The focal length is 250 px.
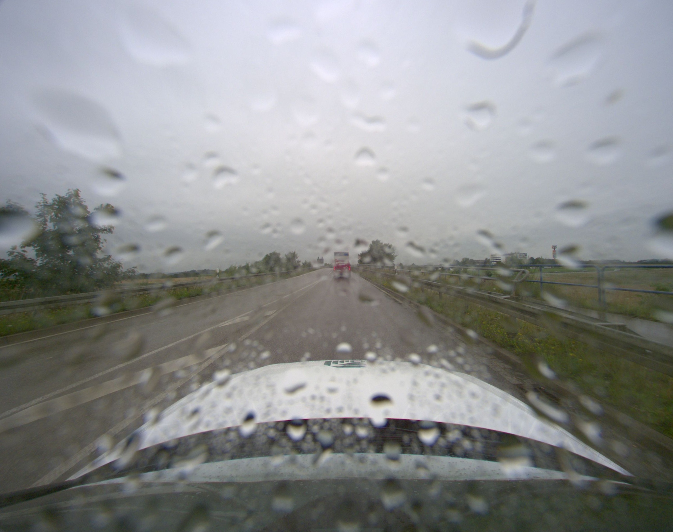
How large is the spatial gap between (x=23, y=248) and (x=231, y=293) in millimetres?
8211

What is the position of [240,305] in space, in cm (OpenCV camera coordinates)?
(-397, 159, 989)

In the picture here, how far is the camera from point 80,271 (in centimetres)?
1171

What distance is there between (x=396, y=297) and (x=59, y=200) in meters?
16.0

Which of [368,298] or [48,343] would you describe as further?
[368,298]

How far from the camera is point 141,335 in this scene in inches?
233

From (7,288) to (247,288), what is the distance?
10.0 meters

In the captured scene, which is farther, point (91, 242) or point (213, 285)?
point (213, 285)

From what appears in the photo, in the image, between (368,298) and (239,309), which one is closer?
(239,309)

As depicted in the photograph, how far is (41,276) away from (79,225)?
2.86 m

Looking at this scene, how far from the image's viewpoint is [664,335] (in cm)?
439

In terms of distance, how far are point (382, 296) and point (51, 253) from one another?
13.8 metres

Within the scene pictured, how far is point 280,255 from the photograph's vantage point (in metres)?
43.8

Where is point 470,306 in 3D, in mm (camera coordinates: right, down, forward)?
(3825, 1210, 7422)

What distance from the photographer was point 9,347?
5681 mm

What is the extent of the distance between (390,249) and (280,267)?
25496mm

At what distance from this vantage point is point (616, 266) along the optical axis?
21.0ft

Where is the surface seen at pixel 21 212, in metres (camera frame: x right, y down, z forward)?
(-13.59, -2.18, 10.72)

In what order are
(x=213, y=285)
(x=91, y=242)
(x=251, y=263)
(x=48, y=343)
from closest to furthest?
(x=48, y=343), (x=91, y=242), (x=213, y=285), (x=251, y=263)

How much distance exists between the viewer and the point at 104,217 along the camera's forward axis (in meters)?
11.7

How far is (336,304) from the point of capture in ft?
31.1

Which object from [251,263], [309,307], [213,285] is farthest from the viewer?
[251,263]

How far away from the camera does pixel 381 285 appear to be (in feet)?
53.8
